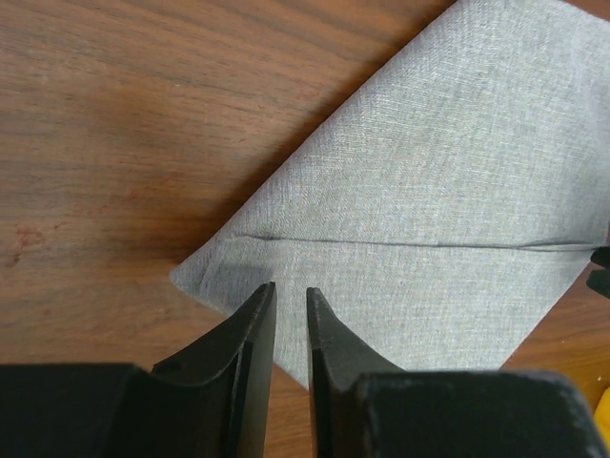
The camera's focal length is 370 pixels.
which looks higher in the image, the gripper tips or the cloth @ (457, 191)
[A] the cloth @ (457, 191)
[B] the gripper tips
[A]
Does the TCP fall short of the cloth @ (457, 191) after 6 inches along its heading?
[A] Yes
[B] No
[B]
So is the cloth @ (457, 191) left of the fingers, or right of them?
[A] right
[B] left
[A]
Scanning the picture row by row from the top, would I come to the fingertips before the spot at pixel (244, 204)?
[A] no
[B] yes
[A]
